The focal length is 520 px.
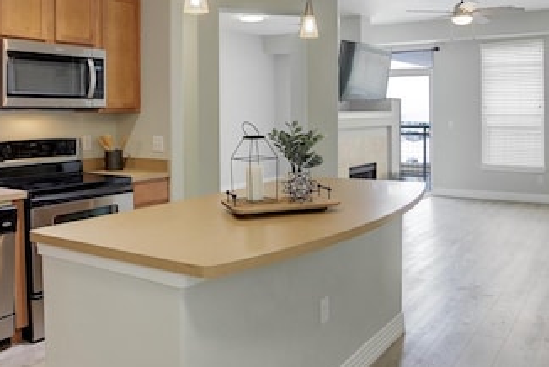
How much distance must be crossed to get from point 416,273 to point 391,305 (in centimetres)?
141

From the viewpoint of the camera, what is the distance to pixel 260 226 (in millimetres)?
2160

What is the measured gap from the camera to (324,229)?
6.78 feet

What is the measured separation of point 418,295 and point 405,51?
5361 millimetres

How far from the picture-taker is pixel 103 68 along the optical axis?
12.6 feet

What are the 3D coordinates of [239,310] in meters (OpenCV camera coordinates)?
(-0.13, 0.47, 2.05)

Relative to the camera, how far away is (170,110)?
4.03 metres

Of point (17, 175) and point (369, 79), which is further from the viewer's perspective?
point (369, 79)

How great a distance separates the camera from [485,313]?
3.68m

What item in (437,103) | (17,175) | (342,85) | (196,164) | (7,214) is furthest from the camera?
(437,103)

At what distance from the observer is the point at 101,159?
4.33 m

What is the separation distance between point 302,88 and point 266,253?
3.98 meters

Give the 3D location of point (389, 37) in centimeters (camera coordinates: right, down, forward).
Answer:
(188, -238, 815)

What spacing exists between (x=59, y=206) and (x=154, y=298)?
177 cm

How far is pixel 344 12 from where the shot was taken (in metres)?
6.96

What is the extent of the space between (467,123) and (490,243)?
119 inches

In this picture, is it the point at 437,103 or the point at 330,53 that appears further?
the point at 437,103

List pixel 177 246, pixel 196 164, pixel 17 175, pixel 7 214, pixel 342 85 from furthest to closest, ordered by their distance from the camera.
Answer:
pixel 342 85 > pixel 196 164 > pixel 17 175 > pixel 7 214 > pixel 177 246

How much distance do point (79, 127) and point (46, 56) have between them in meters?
0.76

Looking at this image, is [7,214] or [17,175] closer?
[7,214]

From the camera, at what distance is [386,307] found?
10.5ft

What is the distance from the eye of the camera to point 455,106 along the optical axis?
8.03 metres

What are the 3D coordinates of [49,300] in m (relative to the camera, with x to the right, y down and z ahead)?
(-0.90, 0.46, 2.21)
